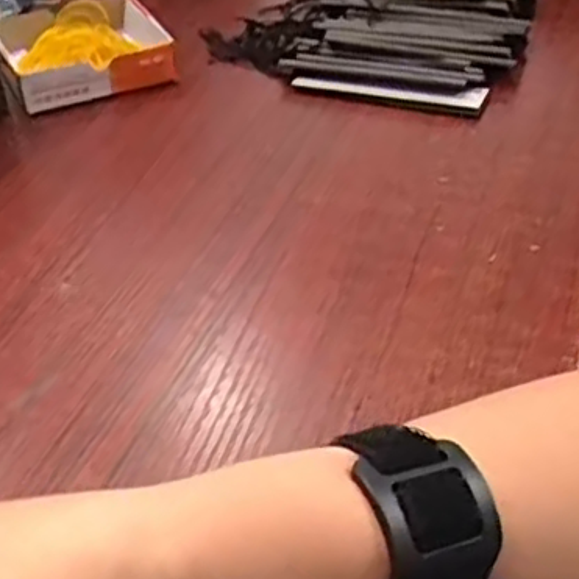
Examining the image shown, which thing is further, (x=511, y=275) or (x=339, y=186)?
(x=339, y=186)

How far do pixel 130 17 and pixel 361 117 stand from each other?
0.716 feet

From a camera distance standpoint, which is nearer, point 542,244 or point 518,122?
point 542,244

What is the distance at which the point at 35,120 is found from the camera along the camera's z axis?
0.611 meters

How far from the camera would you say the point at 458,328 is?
0.408m

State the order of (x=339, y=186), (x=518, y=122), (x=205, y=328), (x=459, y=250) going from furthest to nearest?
(x=518, y=122), (x=339, y=186), (x=459, y=250), (x=205, y=328)

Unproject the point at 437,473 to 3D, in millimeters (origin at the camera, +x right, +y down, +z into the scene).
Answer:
(40, 50, 239)

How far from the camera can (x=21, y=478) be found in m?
0.349

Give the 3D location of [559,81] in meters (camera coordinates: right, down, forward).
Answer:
(0.187, -0.144, 0.624)

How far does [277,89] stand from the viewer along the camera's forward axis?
24.54 inches

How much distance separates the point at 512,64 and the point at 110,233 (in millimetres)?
314

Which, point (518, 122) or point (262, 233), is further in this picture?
point (518, 122)

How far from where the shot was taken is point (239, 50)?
2.183ft

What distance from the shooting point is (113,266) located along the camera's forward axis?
45.5 cm

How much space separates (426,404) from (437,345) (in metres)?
0.038

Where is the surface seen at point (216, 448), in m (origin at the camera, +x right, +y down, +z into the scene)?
(-0.030, 0.066, 0.362)

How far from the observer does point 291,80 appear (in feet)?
2.039

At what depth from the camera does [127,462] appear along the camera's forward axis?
0.353m

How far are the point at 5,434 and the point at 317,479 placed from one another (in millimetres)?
185

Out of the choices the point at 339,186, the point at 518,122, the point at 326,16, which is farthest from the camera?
the point at 326,16

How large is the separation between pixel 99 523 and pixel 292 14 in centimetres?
59.2

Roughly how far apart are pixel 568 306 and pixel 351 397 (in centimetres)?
11.9

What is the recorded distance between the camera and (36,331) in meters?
0.415
